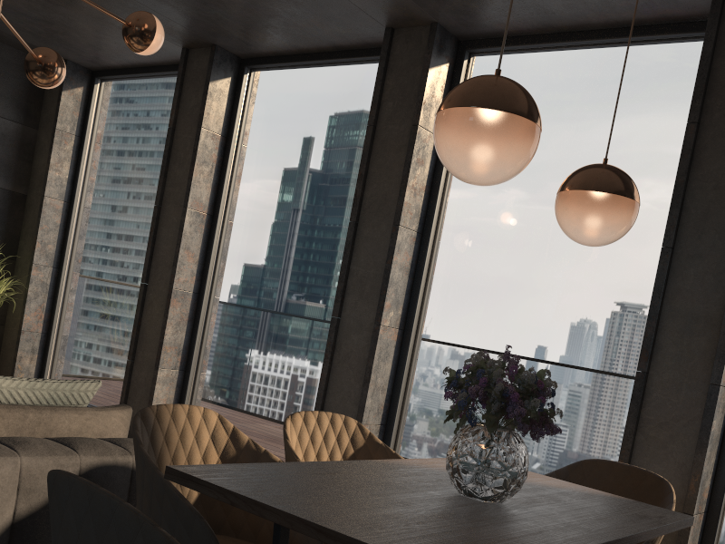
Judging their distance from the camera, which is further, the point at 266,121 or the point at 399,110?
the point at 266,121

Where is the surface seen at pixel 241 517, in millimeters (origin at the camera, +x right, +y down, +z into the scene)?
(-364, 734, 2333)

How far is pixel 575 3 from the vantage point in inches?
170

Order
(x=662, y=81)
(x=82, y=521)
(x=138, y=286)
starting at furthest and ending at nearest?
(x=138, y=286) > (x=662, y=81) > (x=82, y=521)

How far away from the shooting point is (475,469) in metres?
1.97

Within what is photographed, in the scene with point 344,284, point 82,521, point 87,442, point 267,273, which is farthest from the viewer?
point 267,273

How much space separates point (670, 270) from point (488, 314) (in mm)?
1132

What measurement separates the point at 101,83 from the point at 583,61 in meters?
4.53

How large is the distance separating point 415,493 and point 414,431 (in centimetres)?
293

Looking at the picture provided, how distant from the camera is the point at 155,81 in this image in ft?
22.7

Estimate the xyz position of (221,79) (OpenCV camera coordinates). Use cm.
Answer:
(-105, -141, 612)

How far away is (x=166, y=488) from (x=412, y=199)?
323cm

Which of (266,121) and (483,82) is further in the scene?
(266,121)

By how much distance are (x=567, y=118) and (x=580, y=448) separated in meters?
1.83

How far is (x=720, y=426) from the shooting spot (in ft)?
12.2

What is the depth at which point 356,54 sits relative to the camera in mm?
5574

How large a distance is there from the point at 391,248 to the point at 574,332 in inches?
46.2

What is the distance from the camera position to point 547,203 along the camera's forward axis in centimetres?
460

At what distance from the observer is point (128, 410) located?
3.03 m

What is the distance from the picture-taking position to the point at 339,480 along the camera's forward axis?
1.94 metres

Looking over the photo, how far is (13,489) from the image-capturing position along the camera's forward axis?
2353mm

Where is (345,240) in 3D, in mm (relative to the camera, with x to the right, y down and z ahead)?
(-105, -190, 5026)

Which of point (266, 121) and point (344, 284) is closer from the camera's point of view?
point (344, 284)
